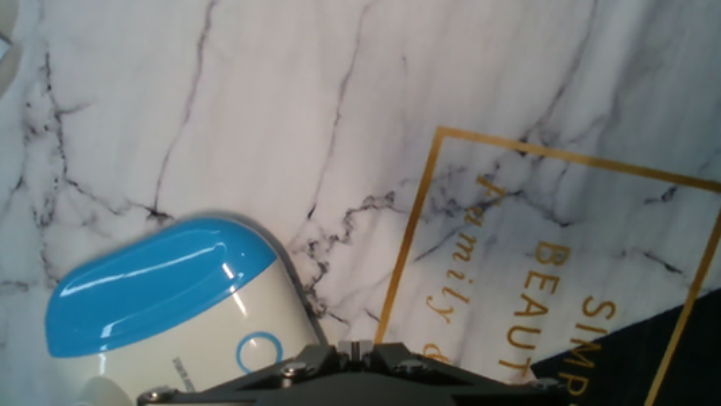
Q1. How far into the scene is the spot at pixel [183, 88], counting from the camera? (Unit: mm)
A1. ~363 mm

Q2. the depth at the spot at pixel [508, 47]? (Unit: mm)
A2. ~342 mm

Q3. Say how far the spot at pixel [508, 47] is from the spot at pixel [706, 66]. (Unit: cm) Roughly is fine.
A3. ~11 cm

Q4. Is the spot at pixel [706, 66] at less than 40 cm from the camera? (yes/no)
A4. Yes

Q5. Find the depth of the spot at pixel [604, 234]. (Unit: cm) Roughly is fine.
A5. ~36 cm

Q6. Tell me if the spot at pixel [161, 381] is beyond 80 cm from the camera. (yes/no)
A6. No

